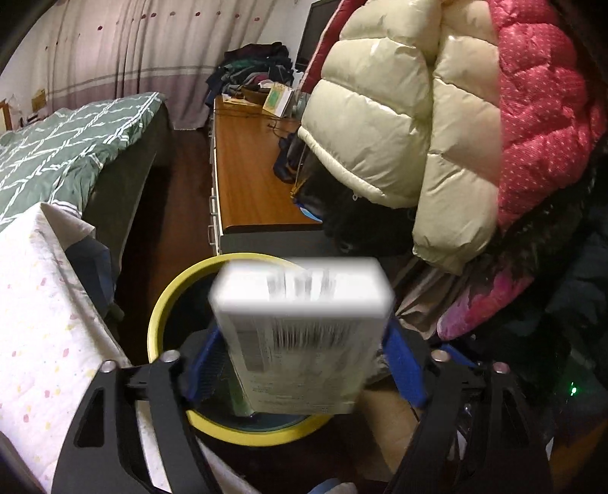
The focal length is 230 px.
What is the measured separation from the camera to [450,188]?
0.684 feet

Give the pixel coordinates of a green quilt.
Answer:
(68, 144)

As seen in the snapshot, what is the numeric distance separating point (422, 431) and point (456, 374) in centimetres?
2.9

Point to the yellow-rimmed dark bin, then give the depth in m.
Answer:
[159, 315], 0.215 m

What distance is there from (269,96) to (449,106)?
4.808 ft

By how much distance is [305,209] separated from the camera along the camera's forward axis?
2.087ft

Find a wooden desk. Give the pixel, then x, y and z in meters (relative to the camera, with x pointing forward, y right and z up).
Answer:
[250, 171], at (0.728, -0.168, 0.261)

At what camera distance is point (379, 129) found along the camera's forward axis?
0.248m

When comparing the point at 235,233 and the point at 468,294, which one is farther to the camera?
the point at 235,233

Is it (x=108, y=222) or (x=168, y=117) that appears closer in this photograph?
(x=108, y=222)

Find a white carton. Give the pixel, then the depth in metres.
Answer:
(304, 334), 0.092 metres

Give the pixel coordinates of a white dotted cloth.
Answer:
[41, 323]

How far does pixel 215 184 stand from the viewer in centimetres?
67.2

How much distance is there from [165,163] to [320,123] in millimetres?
1942

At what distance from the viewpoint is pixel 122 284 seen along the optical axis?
2.947 feet

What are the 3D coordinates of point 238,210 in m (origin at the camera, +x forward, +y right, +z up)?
(0.575, -0.161, 0.102)

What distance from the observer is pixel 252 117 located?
118.0cm

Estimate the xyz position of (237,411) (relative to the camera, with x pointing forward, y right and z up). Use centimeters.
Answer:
(32.5, -11.1, -28.0)

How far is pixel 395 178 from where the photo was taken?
270 millimetres

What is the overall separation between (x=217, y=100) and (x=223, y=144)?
930 millimetres

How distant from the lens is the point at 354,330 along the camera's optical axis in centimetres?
9.2

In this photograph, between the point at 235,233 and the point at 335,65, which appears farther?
the point at 235,233
